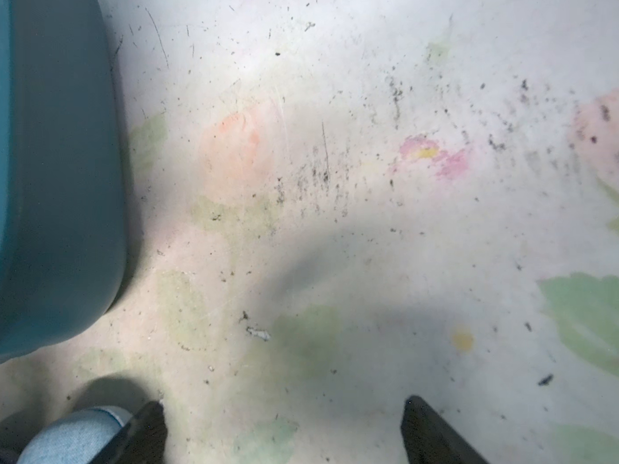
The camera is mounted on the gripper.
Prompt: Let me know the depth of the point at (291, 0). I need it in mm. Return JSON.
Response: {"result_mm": 162}

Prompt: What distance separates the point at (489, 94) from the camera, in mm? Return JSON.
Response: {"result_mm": 132}

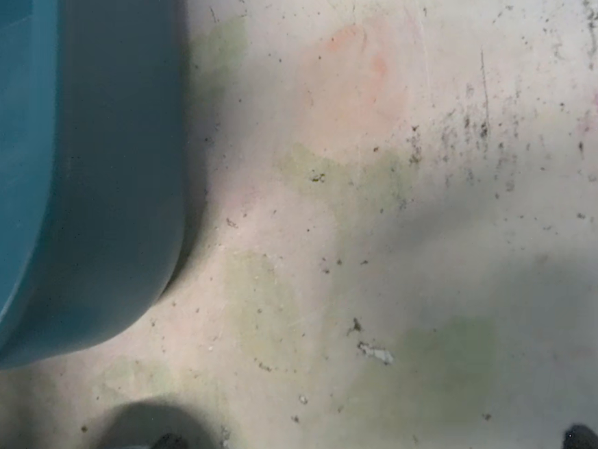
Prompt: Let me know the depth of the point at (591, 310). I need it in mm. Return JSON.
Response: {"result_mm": 120}

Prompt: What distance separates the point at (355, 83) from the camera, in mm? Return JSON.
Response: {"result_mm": 158}

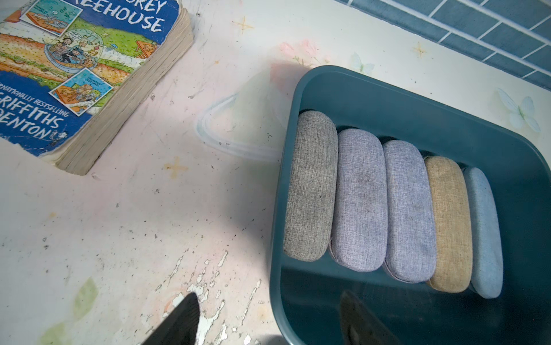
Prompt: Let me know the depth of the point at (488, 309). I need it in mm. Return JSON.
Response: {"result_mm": 250}

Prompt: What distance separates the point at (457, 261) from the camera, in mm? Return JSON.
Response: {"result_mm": 218}

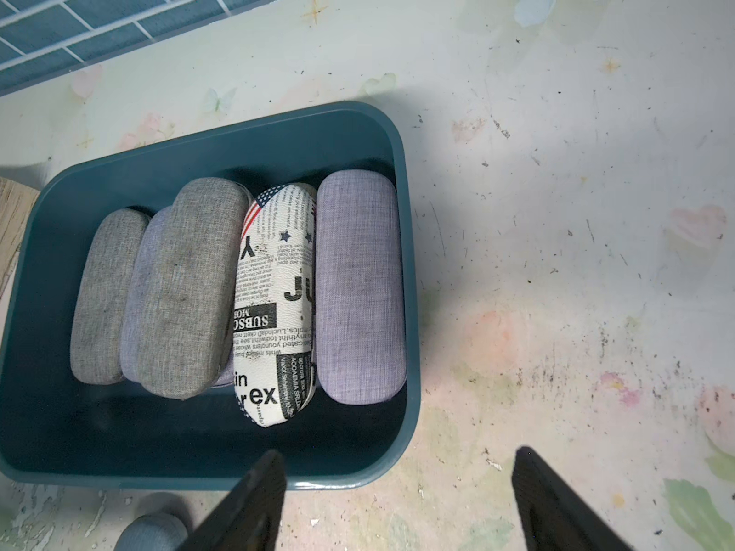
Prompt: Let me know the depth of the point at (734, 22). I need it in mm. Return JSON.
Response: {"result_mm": 239}

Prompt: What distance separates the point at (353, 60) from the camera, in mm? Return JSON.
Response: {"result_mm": 342}

